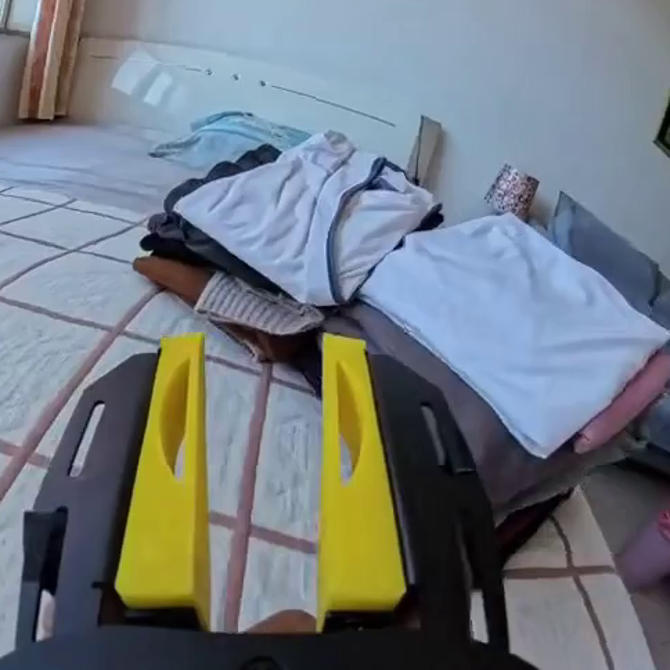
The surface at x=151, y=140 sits 168.2 cm from the camera.
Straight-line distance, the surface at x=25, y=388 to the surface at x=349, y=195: 43.1 cm.
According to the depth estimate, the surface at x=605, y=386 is 27.0 cm from the camera.
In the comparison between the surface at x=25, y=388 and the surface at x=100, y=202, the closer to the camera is the surface at x=25, y=388.
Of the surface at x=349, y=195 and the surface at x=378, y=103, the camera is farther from the surface at x=378, y=103.
